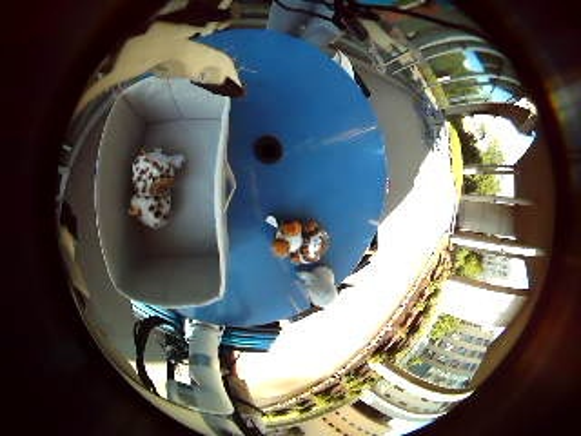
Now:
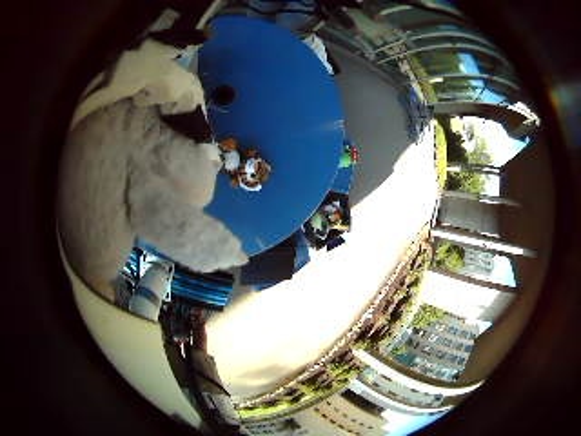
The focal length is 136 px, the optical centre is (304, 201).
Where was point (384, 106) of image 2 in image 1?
[401, 117]
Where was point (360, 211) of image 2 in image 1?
[384, 230]
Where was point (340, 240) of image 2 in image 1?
[365, 262]
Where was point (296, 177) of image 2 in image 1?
[346, 234]
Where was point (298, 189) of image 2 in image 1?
[348, 245]
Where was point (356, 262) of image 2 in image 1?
[379, 280]
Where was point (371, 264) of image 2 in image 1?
[393, 280]
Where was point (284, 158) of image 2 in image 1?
[336, 218]
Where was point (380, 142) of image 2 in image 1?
[401, 157]
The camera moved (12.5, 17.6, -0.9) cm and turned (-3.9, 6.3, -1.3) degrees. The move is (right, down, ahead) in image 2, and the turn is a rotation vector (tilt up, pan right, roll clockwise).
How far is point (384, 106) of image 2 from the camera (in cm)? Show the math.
In image 1: (401, 117)
Lens distortion: too large to triangulate
Depth by eye ≈ 218.7 cm
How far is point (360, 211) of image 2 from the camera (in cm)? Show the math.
In image 1: (384, 230)
Lens distortion: too large to triangulate
Depth by eye ≈ 198.1 cm
